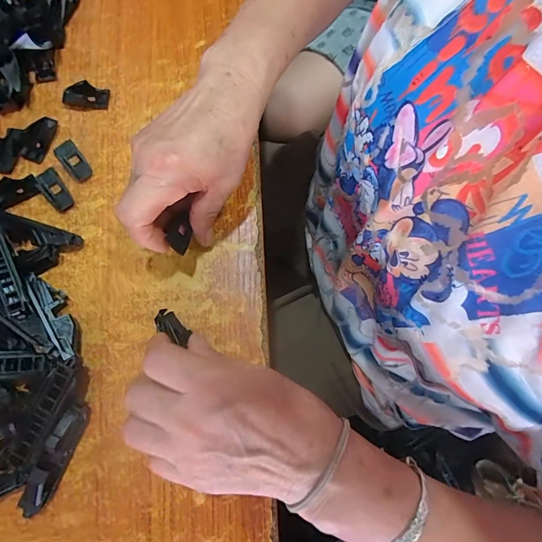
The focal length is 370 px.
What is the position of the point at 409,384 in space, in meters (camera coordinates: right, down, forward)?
(0.147, 0.120, 0.390)

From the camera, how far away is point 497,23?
0.170m

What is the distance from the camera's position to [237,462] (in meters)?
0.208

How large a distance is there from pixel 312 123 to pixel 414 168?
39.1 cm

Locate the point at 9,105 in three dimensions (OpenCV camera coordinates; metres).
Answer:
(-0.238, -0.150, 0.336)

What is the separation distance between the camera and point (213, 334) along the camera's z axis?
290 millimetres

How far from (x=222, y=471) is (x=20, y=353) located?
0.596 feet

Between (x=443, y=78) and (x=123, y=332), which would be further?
(x=123, y=332)

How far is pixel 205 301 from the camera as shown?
11.66 inches

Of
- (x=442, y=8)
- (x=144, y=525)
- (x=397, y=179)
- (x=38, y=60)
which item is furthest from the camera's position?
(x=38, y=60)

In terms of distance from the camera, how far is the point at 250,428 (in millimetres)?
206

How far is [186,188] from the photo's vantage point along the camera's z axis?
0.792 feet

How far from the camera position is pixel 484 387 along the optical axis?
22.2cm

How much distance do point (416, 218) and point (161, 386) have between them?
18.6cm

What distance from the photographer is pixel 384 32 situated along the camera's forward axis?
21.9 centimetres

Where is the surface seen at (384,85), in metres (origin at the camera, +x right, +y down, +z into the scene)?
(0.069, -0.113, 0.225)

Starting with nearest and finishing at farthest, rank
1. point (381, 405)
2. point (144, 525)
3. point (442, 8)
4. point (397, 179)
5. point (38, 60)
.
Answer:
point (442, 8) < point (397, 179) < point (144, 525) < point (38, 60) < point (381, 405)

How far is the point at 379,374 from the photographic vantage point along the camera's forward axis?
0.395m

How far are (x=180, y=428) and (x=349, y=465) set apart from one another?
0.099m

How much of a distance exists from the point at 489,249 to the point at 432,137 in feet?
0.232

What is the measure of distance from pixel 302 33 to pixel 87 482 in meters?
0.370

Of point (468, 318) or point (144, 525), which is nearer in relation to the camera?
point (468, 318)
